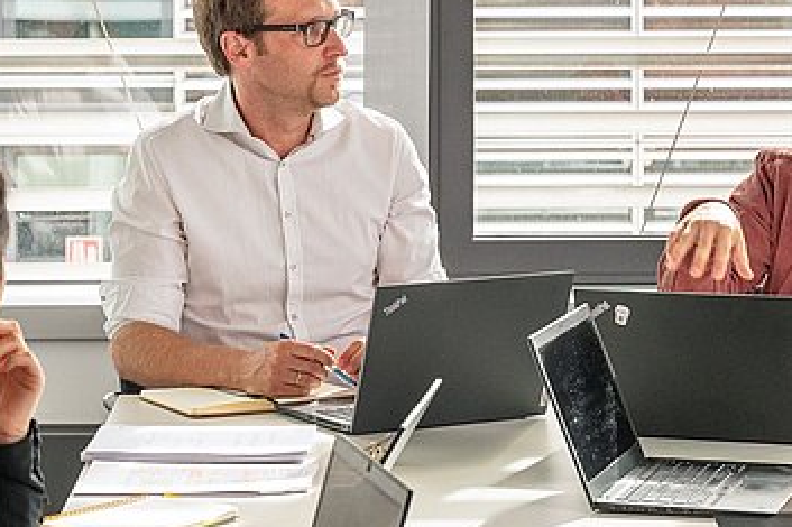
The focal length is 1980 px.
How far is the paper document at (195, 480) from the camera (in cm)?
272.7
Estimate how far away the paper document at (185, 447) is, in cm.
287.7
